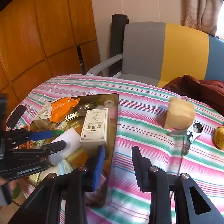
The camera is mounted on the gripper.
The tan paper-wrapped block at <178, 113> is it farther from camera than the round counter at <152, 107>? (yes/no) no
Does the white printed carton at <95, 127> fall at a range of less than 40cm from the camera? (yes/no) yes
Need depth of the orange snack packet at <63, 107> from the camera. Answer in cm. roughly 26.8cm
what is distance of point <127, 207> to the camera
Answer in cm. roughly 12.8cm
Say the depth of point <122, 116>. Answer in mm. roughly 300mm
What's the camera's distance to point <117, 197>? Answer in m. roughly 0.147m
